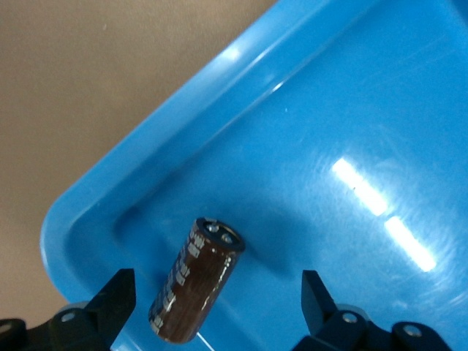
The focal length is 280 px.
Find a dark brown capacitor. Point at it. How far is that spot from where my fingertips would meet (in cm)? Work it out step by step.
Where the fingertips would meet: pixel (218, 285), depth ≈ 16.4 cm
Dark brown capacitor: pixel (195, 281), depth ≈ 13.7 cm
Forward = object depth - fingertip depth = 13.7 - 16.4 = -2.7 cm
Right of the fingertips ≈ -0.9 cm
Down from the fingertips ≈ -1.3 cm
Distance = √(forward² + right² + down²) = √((-2.7)² + (-0.9)² + (-1.3)²) = 3.1 cm
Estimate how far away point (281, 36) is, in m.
0.115
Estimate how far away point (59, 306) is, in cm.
18.1
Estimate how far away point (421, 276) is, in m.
0.158
